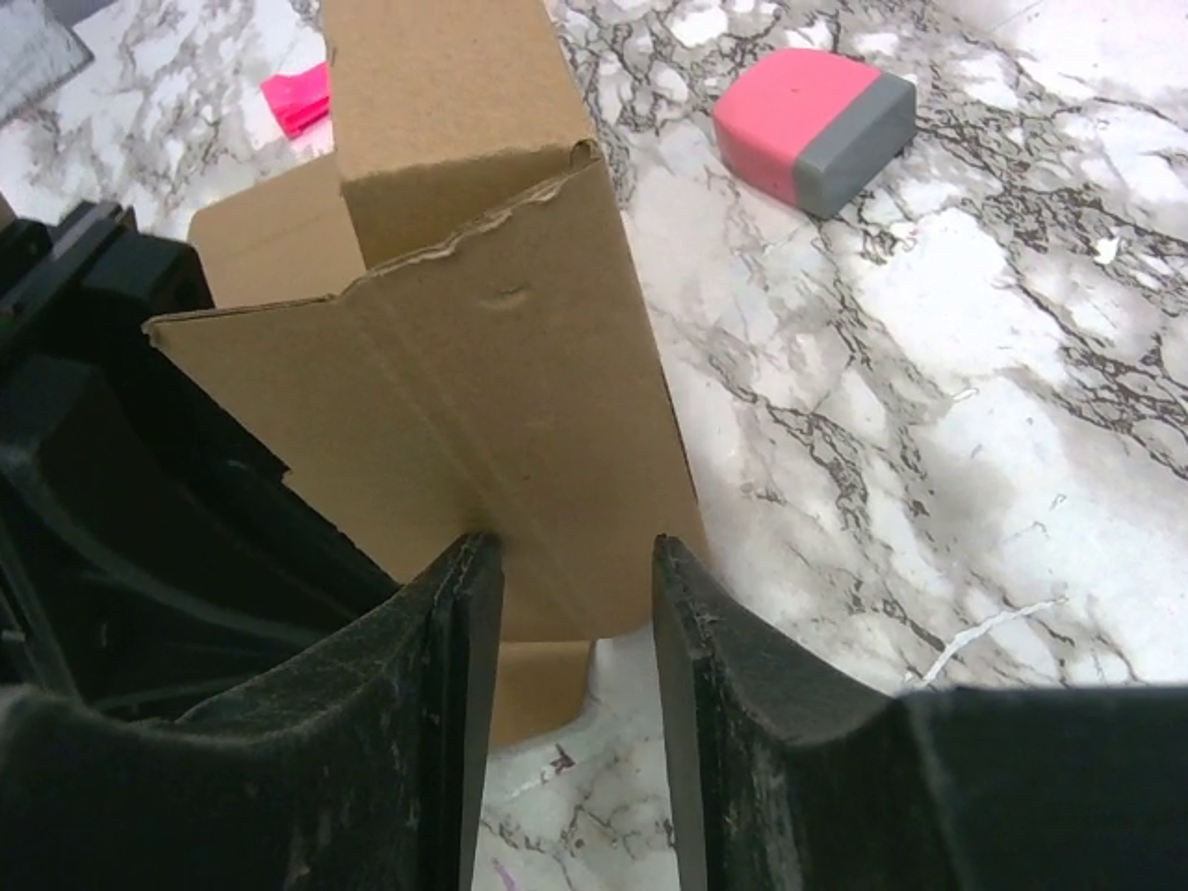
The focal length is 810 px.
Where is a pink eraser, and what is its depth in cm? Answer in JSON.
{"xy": [813, 116], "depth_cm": 23.6}
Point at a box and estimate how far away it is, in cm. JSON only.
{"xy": [426, 348], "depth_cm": 10.9}
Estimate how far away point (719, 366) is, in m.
0.23
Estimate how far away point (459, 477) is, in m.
0.13
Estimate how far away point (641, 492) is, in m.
0.14
